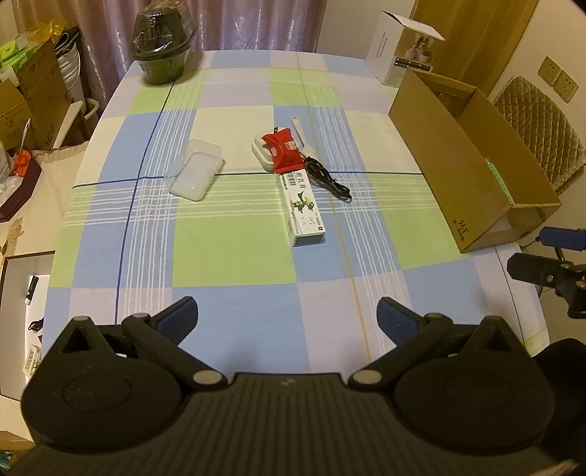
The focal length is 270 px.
1. Which sits in front relative to the camera, the spot at pixel (x=293, y=89) or the spot at pixel (x=188, y=270)? Answer in a sentence.
The spot at pixel (x=188, y=270) is closest.
2. Which sits in front relative to the camera, the spot at pixel (x=453, y=110) or the spot at pixel (x=491, y=331)? Answer in a sentence.
The spot at pixel (x=491, y=331) is closest.
3. Which sits in front relative to the camera, the spot at pixel (x=63, y=244) or the spot at pixel (x=78, y=140)? Answer in a sentence.
The spot at pixel (x=63, y=244) is closest.
4. I'd like the distance from the camera to the spot at pixel (x=499, y=168). Answer in a sentence.
The camera is 0.448 metres from the spot at pixel (x=499, y=168).
5. For the log: distance between the spot at pixel (x=453, y=110) and the spot at pixel (x=293, y=89)? Tell me briefly.
roughly 0.379 metres
